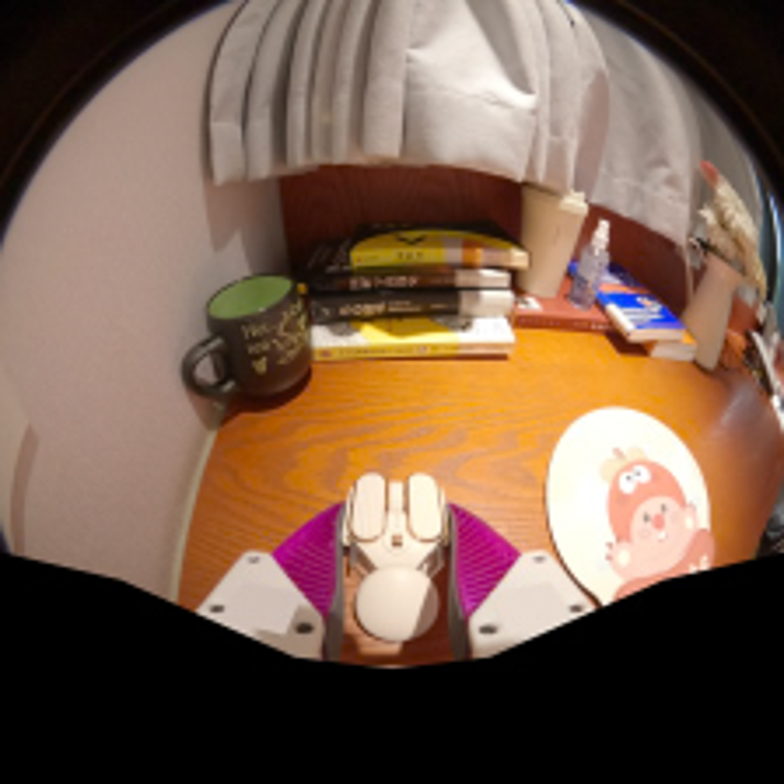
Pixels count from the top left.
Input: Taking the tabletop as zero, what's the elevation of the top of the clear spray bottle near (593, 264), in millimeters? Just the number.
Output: 153
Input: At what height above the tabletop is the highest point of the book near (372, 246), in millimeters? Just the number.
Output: 96
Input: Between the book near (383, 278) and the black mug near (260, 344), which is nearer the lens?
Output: black mug
